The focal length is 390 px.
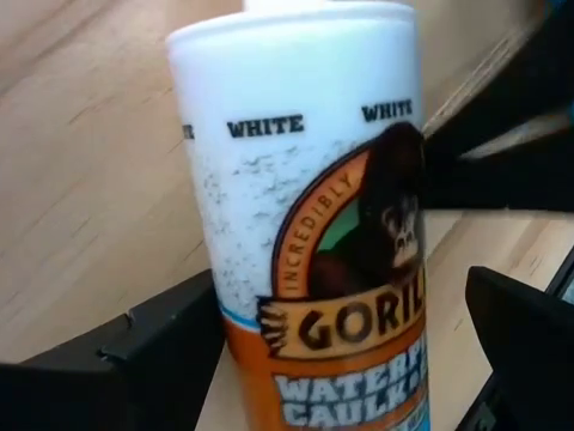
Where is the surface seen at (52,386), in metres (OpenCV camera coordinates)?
(-0.027, 0.020, 0.047)

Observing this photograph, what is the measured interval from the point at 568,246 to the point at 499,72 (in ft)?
0.478

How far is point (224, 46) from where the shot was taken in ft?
0.209

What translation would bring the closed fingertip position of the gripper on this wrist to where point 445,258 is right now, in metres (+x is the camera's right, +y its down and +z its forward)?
(0.037, -0.005, 0.026)

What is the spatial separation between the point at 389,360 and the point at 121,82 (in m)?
0.077

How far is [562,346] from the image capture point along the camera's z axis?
0.066m

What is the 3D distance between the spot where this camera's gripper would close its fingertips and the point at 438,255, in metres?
0.041

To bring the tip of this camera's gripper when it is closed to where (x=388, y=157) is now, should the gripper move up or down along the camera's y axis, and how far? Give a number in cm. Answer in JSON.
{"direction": "up", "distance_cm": 3.1}

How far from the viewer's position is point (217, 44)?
0.211 feet

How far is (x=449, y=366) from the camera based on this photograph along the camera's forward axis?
15.0 cm

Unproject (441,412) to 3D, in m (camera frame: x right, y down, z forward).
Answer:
(0.065, 0.082, 0.155)

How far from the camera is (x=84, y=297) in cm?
8.4

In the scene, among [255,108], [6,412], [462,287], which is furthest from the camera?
[462,287]

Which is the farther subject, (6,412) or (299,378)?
(299,378)

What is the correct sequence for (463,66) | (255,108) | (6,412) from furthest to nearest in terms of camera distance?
(463,66) > (255,108) > (6,412)

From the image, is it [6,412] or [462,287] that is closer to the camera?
[6,412]

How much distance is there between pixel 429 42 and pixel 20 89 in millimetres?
100

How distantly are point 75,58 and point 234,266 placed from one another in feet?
0.157

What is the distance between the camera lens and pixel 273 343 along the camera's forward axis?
77 millimetres

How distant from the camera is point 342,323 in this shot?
0.241 ft

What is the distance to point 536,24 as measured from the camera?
5.06 inches

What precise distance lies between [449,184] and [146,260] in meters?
0.070

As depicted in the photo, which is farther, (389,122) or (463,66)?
(463,66)

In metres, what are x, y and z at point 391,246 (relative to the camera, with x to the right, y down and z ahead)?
(0.020, 0.006, 0.073)

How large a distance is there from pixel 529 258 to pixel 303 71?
0.485ft

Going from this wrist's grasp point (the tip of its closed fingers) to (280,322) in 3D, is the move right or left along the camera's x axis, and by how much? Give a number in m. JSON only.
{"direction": "left", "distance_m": 0.021}

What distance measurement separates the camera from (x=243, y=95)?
2.56 inches
